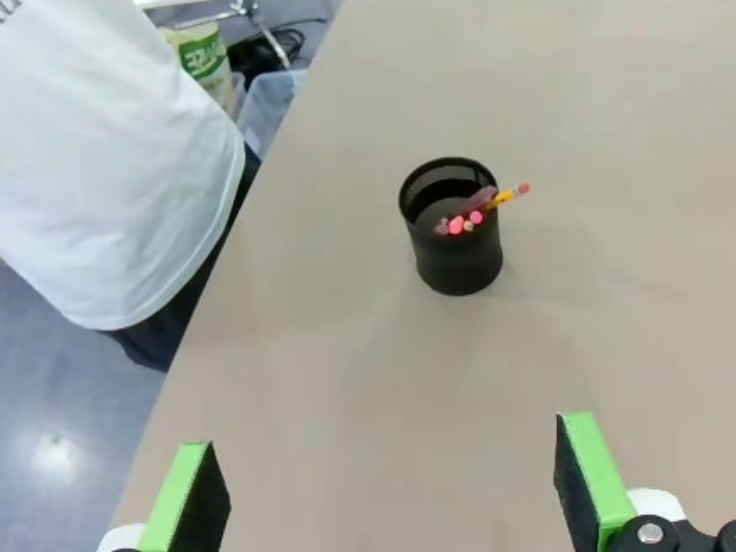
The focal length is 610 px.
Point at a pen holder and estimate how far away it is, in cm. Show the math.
Location: (457, 264)
Edges: (445, 158), (455, 294)
Apparent size = √((455 - 445)² + (294 - 158)²) = 136 px
Actual size ≈ 12.3 cm
Depth = focal length · actual size / apparent size = 610 · 12.3 / 136 = 55.2 cm
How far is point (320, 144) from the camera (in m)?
0.695
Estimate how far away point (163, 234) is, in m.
0.728
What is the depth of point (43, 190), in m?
0.591
